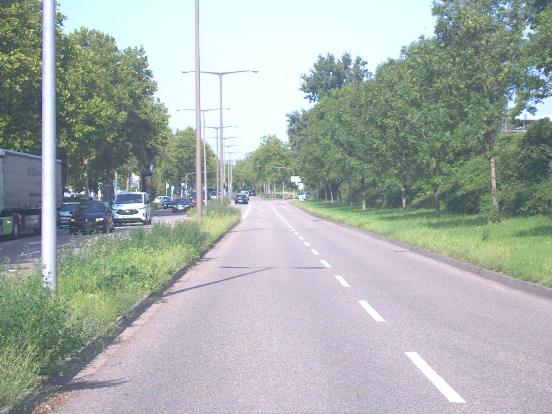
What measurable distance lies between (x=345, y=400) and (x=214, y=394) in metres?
1.11

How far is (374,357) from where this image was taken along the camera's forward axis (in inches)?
473

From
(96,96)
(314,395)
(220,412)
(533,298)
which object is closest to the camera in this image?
(220,412)

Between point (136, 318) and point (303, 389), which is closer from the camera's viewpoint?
point (303, 389)

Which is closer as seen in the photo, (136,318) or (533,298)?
(136,318)

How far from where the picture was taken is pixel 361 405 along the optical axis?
916 cm

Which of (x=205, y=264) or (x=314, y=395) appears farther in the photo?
(x=205, y=264)

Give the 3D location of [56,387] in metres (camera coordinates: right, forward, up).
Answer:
(-1.68, 9.06, -1.37)

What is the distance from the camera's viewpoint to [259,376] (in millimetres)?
10716

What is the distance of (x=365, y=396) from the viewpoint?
9565 millimetres

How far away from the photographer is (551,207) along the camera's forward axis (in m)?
48.4

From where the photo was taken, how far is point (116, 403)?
9231 mm

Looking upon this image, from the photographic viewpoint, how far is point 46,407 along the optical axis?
7769 mm

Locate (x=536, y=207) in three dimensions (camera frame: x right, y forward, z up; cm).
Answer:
(1080, 4892, -2)

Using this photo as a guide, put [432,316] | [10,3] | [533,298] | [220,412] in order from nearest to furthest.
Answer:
[220,412]
[432,316]
[533,298]
[10,3]

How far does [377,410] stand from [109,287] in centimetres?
797

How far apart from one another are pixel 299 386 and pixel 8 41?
34042mm

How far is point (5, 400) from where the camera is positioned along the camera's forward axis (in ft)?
23.8

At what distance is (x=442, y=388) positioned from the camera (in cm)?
999

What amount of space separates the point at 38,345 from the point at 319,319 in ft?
24.7

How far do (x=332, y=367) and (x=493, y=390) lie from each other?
188cm

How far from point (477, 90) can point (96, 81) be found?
33269 mm

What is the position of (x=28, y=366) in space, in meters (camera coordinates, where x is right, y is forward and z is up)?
(-1.81, 8.69, -1.16)
